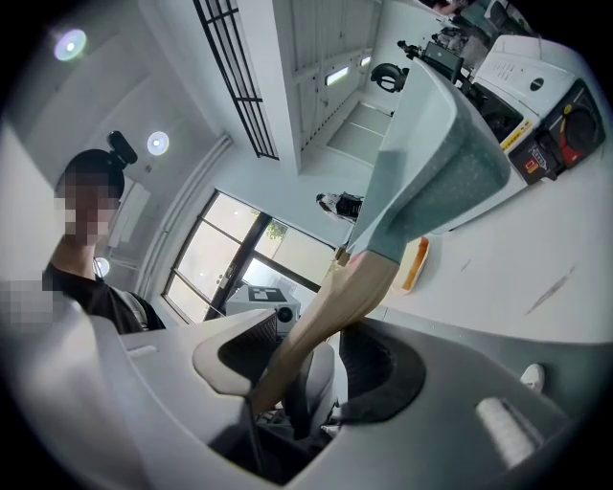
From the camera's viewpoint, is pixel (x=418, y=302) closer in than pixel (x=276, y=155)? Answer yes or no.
yes
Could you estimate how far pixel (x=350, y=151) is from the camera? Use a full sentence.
Looking through the camera, pixel (x=350, y=151) is about 3.29 m away.
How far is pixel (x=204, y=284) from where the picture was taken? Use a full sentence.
From the viewpoint of this photo, pixel (x=204, y=284) is 2.96 m away.
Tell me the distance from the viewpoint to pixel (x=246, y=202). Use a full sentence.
In camera coordinates, pixel (x=246, y=202) has a depth of 3.12 m.
